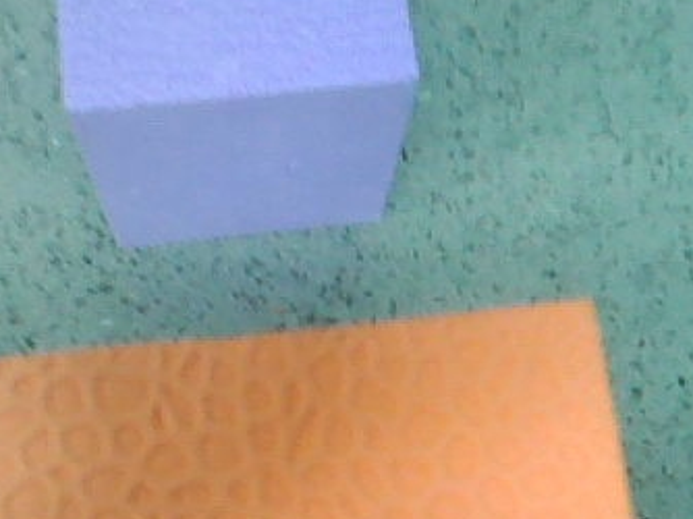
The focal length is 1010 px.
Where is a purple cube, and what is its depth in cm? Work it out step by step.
Location: (241, 82)
Edge pixels: (65, 96), (413, 96)
Size in pixels = 413 - 65 = 348 px
True size ≈ 5.9 cm
Distance from the camera = focal length · true size / size in pixels = 1010 · 5.9 / 348 = 17.1 cm
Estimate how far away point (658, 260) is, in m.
0.23
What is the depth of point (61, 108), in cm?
23.6
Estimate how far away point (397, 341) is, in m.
0.10
